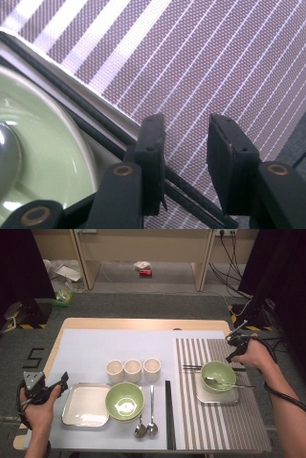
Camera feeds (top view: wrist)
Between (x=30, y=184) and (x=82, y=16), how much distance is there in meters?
0.11

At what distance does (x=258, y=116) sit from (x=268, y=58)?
44 mm

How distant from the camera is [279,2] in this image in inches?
6.56

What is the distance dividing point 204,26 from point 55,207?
149 mm

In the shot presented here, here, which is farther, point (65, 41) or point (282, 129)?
point (282, 129)

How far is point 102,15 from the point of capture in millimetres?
161

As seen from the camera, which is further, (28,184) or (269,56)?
(269,56)

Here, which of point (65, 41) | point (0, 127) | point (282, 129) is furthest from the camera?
point (282, 129)

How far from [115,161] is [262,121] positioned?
0.374 ft

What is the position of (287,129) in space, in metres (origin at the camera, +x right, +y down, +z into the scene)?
(0.114, 0.013, 0.190)

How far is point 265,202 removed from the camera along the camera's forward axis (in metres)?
0.06

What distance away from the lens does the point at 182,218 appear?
0.17 meters

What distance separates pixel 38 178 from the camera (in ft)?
0.47

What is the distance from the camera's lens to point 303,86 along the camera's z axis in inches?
7.29

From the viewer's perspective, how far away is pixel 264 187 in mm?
62

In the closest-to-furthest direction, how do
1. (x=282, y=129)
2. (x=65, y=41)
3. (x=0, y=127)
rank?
(x=0, y=127) → (x=65, y=41) → (x=282, y=129)

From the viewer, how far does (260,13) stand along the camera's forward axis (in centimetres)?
16.6

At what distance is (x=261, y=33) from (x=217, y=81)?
4.9 centimetres

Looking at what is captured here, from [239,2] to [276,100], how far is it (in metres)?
0.08

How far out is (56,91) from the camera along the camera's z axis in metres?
0.15

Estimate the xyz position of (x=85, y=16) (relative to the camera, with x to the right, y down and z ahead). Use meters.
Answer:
(-0.045, -0.067, 0.160)

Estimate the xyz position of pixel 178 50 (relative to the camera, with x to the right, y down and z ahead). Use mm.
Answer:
(18, -45, 163)

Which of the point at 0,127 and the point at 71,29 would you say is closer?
the point at 0,127
